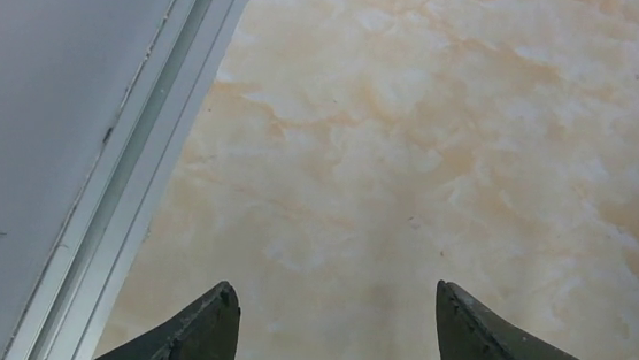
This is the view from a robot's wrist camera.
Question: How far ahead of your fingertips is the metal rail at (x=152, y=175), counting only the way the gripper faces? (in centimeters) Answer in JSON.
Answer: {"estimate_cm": 7.5}

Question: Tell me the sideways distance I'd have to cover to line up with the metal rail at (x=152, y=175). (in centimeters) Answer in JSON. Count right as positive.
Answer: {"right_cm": -8.0}

